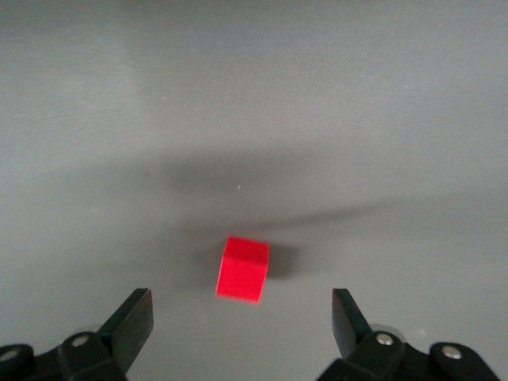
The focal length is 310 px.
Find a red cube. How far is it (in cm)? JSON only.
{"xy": [241, 269], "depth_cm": 22.8}
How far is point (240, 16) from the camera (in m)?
0.206
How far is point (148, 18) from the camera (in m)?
0.209
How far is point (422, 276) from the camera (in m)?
0.262
